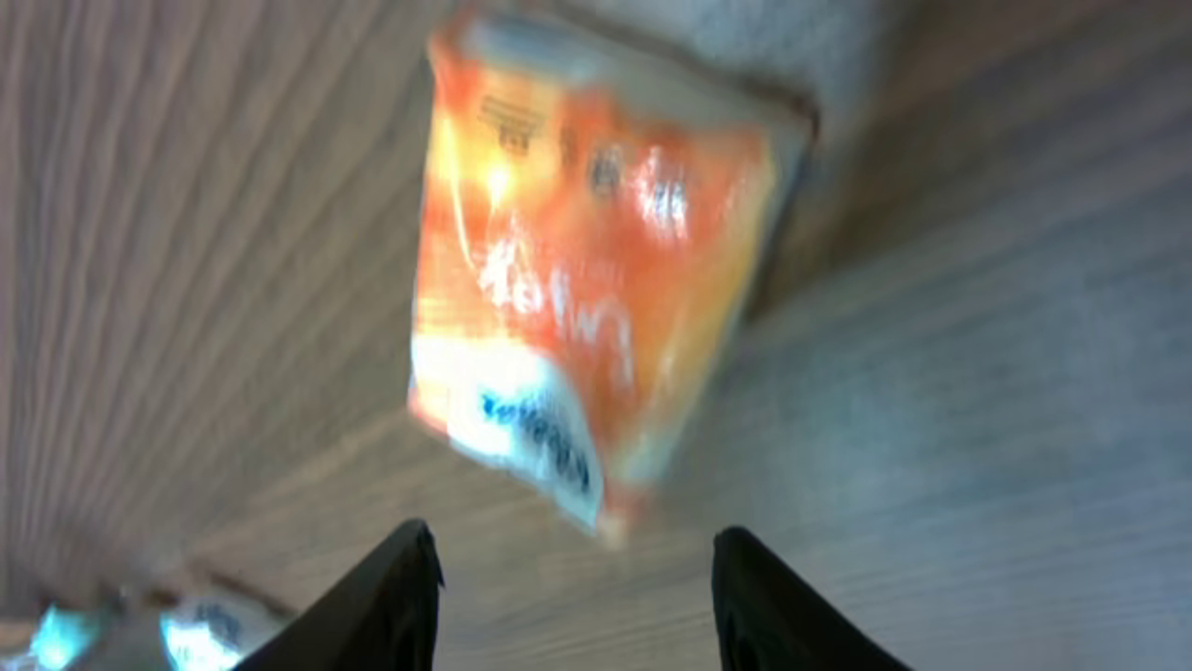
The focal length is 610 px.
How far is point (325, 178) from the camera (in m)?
0.129
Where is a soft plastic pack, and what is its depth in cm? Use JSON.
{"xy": [615, 166], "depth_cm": 7.3}
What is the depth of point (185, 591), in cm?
29.9
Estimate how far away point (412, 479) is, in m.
0.176
